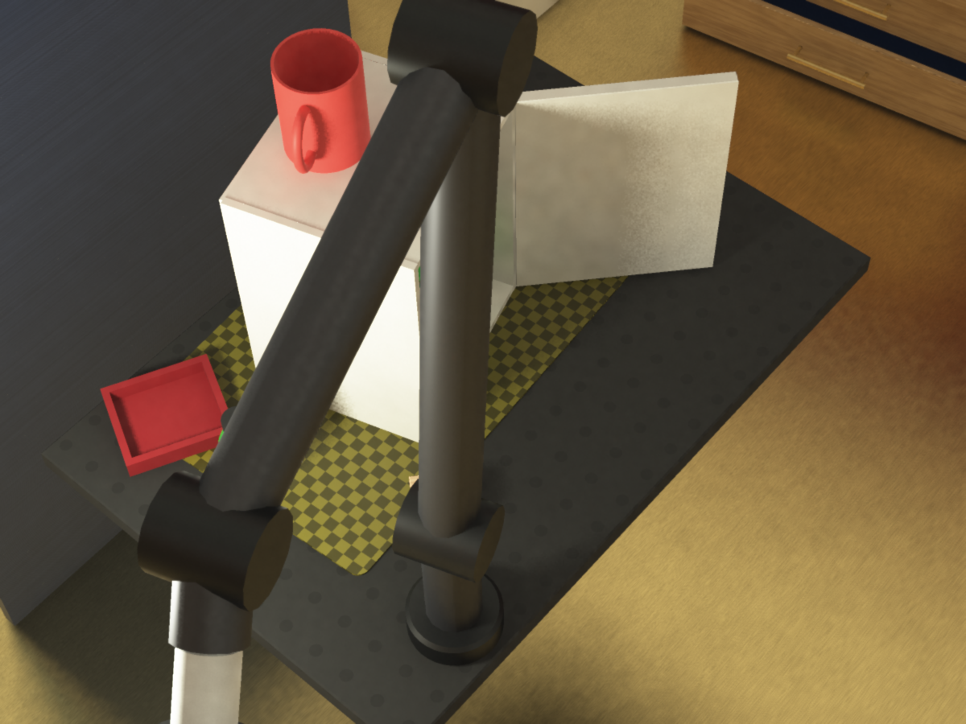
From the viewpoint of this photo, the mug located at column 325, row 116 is 1.6 m away.
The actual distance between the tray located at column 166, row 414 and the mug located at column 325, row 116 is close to 0.4 m.
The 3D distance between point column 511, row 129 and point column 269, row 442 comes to 0.7 m.
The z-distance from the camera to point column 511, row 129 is 1.7 m.
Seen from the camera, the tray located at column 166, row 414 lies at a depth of 1.9 m.
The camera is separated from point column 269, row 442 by 1.2 m.
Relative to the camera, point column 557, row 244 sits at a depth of 1.9 m.
